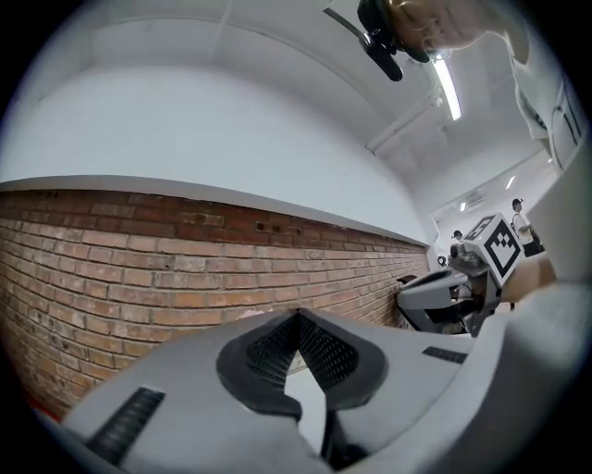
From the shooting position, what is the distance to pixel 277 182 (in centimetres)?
55.9

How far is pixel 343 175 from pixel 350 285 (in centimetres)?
74.0

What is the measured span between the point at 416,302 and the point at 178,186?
651 millimetres

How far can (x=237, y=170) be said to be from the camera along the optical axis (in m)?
0.48

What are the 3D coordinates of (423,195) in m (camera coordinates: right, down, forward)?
(2.551, -0.833, 2.198)

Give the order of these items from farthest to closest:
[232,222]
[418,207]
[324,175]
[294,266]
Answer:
[418,207] > [324,175] > [294,266] > [232,222]

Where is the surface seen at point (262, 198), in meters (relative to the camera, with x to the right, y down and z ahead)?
(-0.135, -0.146, 0.513)

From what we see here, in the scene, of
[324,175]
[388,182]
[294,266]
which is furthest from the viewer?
[388,182]

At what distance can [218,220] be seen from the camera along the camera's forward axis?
52.0 cm

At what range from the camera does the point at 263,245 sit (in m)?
0.59

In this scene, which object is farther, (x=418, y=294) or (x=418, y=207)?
(x=418, y=207)

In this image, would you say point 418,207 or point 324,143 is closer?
point 324,143

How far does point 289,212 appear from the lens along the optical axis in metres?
0.64

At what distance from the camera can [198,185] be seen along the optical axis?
1.277 feet

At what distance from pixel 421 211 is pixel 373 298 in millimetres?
2527

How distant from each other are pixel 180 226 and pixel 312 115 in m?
1.47

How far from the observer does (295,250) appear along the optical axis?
2.173 feet

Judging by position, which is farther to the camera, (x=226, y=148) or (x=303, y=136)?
(x=303, y=136)

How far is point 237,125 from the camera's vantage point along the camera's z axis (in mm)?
564

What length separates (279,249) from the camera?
62.1cm

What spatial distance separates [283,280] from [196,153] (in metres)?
0.62

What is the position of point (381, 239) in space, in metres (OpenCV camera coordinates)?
(0.783, 0.024, 1.182)

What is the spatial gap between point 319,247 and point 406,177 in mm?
3130
